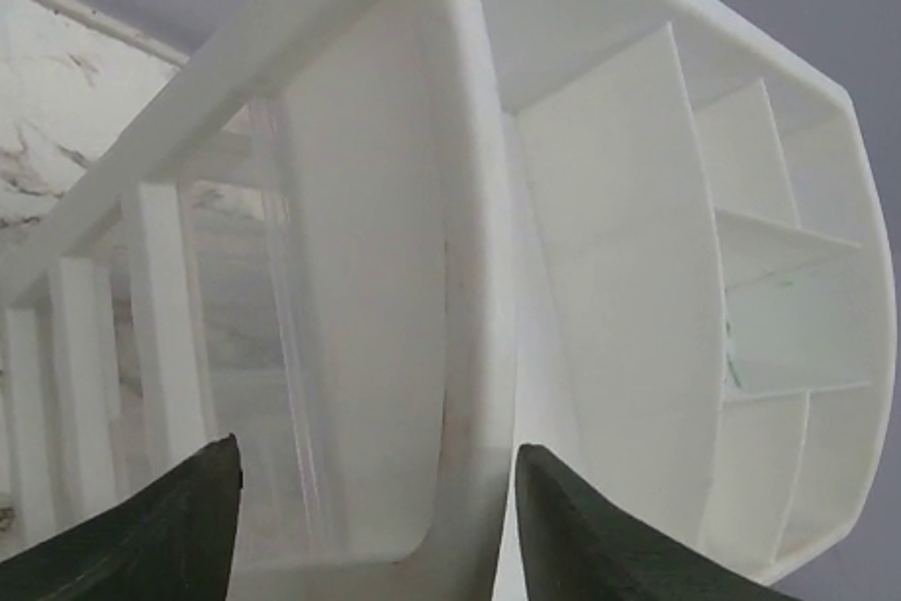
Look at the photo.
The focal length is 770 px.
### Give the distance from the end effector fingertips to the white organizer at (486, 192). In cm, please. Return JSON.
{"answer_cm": 5.6}

